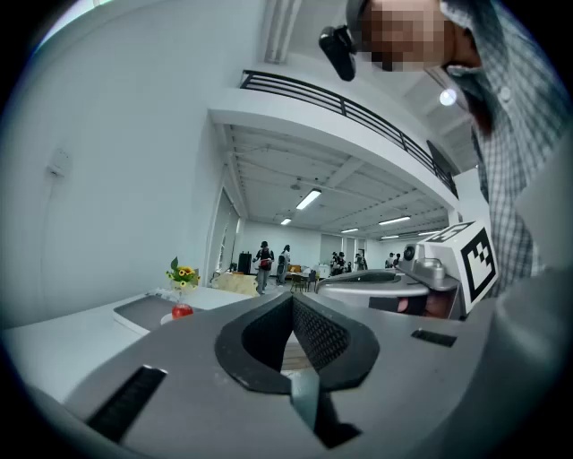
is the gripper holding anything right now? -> no, nothing between its jaws
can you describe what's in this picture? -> a fisheye view from a gripper in a big white room, with a white table holding flowers and a round red item on the left, a person in a checked shirt close by on the right, and more people in the background.
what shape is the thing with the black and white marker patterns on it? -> roughly a cube
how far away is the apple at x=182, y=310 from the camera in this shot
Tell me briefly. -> Roughly 1.2 feet.
